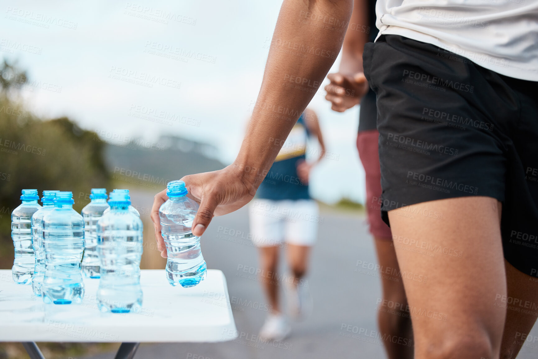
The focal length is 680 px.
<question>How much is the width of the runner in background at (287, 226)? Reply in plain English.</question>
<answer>For the runner in background at (287, 226), the width is 0.4 meters.</answer>
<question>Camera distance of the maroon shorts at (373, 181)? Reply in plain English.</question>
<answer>The maroon shorts at (373, 181) appear at a camera distance of 2.7 meters.</answer>
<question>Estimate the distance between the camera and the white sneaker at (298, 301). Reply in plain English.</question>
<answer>The depth of the white sneaker at (298, 301) is 4.1 meters.</answer>
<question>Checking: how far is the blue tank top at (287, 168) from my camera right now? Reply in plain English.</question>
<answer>From the lens, the blue tank top at (287, 168) is about 4.1 meters away.</answer>
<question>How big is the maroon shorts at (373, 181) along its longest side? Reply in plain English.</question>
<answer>The length of the maroon shorts at (373, 181) is about 0.4 meters.</answer>
